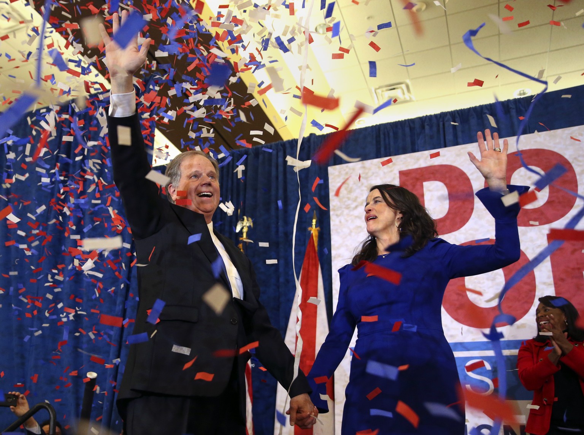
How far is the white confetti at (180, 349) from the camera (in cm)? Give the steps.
Edge pixels: (172, 348), (190, 352)
Physical span ≈ 4.7 cm
Span in pixels = √((190 - 172)² + (352 - 348)²) = 18 px
Focal length ≈ 500 px
Distance = focal length · physical span / span in pixels = 500 · 4.7 / 18 = 130.6 cm
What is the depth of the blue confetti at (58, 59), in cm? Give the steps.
Edge pixels: (51, 49), (64, 71)
Physical span ≈ 10.1 cm
Span in pixels = √((64 - 51)² + (71 - 49)²) = 26 px
Distance = focal length · physical span / span in pixels = 500 · 10.1 / 26 = 194.2 cm
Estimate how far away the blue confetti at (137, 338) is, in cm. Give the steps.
Edge pixels: (126, 340), (148, 336)
Physical span ≈ 5.6 cm
Span in pixels = √((148 - 126)² + (340 - 336)²) = 22 px
Distance = focal length · physical span / span in pixels = 500 · 5.6 / 22 = 127.3 cm
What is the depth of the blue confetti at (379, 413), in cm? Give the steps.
Edge pixels: (369, 411), (392, 414)
Physical span ≈ 7.2 cm
Span in pixels = √((392 - 369)² + (414 - 411)²) = 23 px
Distance = focal length · physical span / span in pixels = 500 · 7.2 / 23 = 156.5 cm
